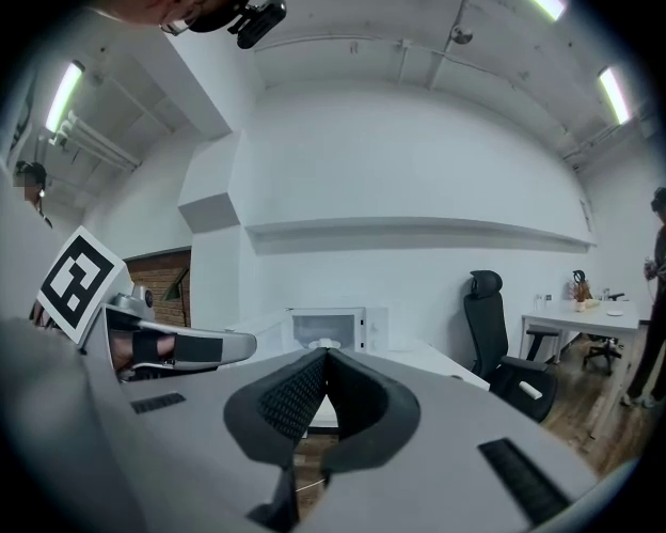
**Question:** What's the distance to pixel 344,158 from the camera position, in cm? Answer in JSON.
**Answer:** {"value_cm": 88.6}

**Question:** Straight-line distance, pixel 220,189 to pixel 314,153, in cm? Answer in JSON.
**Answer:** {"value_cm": 60.4}

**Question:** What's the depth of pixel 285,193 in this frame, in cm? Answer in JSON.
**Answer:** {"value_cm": 87.5}

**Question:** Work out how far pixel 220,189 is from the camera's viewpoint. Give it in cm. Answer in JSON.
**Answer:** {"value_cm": 71.1}

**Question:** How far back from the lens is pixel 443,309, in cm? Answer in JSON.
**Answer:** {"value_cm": 91.5}

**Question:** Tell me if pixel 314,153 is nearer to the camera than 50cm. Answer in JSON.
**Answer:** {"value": false}

